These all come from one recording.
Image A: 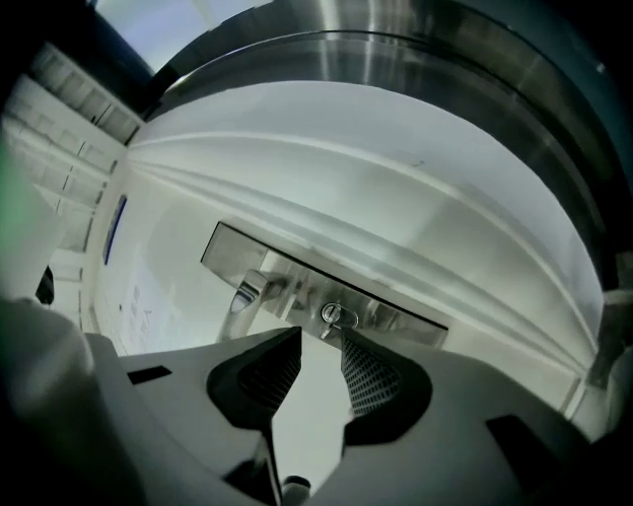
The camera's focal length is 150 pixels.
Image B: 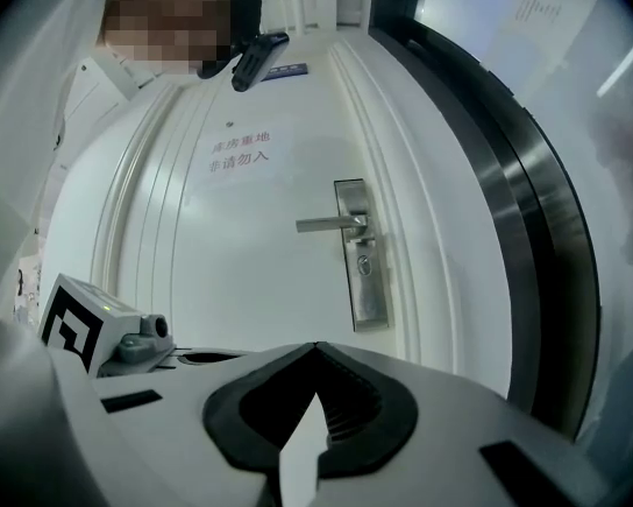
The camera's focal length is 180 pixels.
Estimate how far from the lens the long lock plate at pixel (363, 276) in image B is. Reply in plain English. The camera depth at the long lock plate at pixel (363, 276) in image B is 338 mm.
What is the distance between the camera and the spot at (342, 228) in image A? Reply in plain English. In camera coordinates, the spot at (342, 228) in image A has a depth of 138 mm.
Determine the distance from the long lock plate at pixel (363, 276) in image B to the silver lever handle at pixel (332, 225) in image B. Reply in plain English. The distance separating the long lock plate at pixel (363, 276) in image B and the silver lever handle at pixel (332, 225) in image B is roughly 120 mm.
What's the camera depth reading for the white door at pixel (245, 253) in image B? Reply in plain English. Relative to the camera, the white door at pixel (245, 253) in image B sits at a depth of 372 mm.
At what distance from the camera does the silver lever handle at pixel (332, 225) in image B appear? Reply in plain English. From where the picture was taken, the silver lever handle at pixel (332, 225) in image B is about 304 mm away.
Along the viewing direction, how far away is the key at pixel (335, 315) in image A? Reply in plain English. From the lens, the key at pixel (335, 315) in image A is about 149 mm away.
